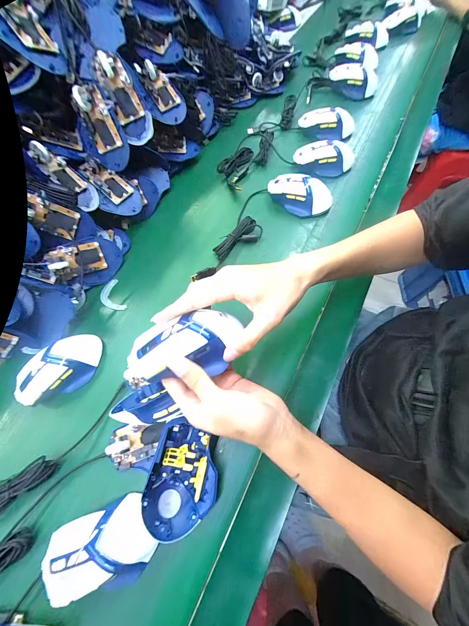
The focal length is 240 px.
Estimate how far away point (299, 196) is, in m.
0.44
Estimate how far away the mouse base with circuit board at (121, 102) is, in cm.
37.5
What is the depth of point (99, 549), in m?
0.23
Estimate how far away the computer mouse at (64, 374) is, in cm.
34.4
